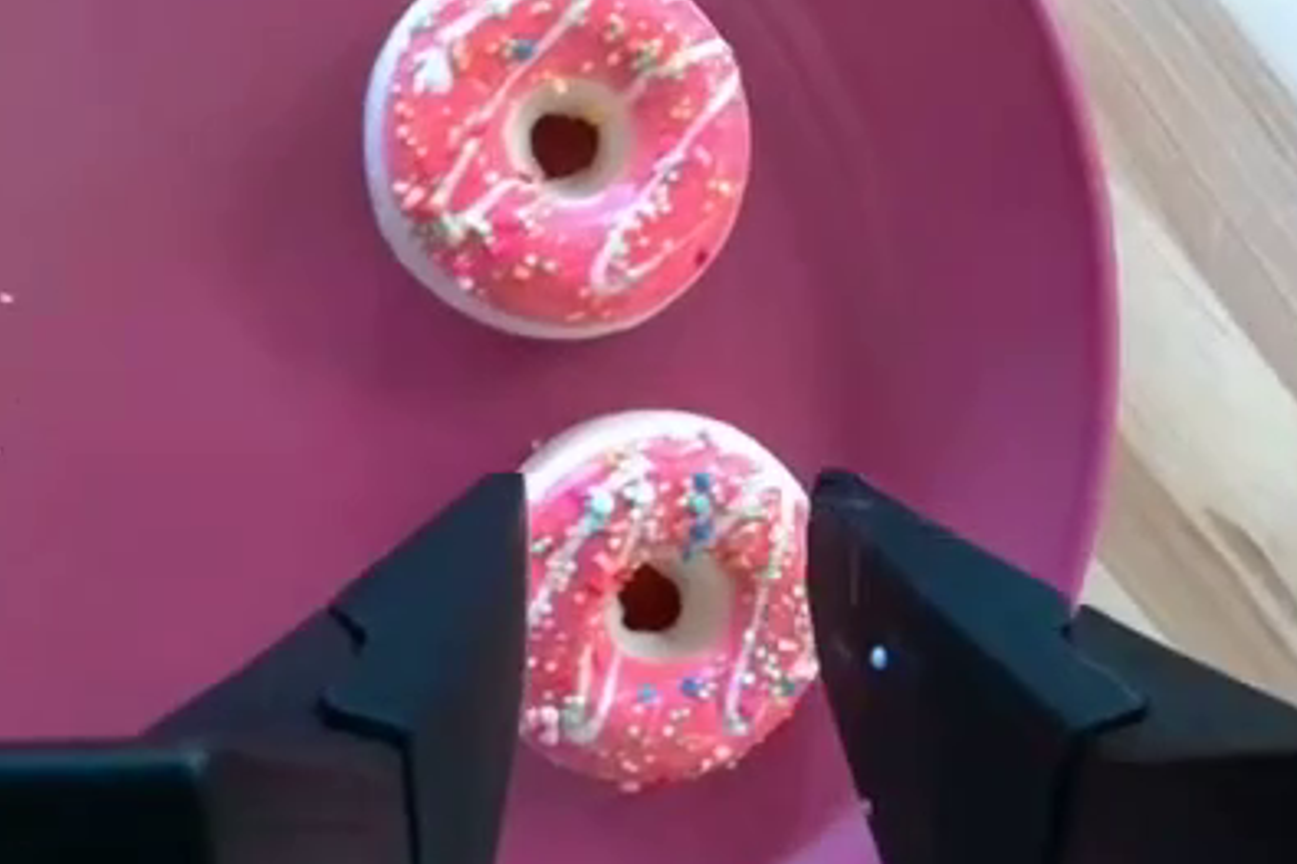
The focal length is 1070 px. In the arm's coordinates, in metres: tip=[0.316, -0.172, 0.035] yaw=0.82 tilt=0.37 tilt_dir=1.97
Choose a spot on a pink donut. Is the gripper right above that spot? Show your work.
Pink donut: at (651, 599)
Where the gripper would land: (621, 475)
Gap right in the picture ≈ 0.004 m
Gap up in the picture ≈ -0.018 m
Picture right, in the arm's axes = (cos(yaw), sin(yaw)) = (cos(0.82), sin(0.82)) = (0.682, 0.731)
Picture up, in the arm's axes = (-sin(yaw), cos(yaw)) = (-0.731, 0.682)
Move = gap right × picture right + gap up × picture up = 0.004 × (0.682, 0.731) + (-0.018) × (-0.731, 0.682) = (0.016, -0.009) m
Goal = tip + move = (0.316, -0.172) + (0.016, -0.009) = (0.332, -0.181) m
Length of the move = √(0.016² + (-0.009)²) = 0.018 m
Lined up (within 0.02 m)? 0.018 < 0.02, so yes
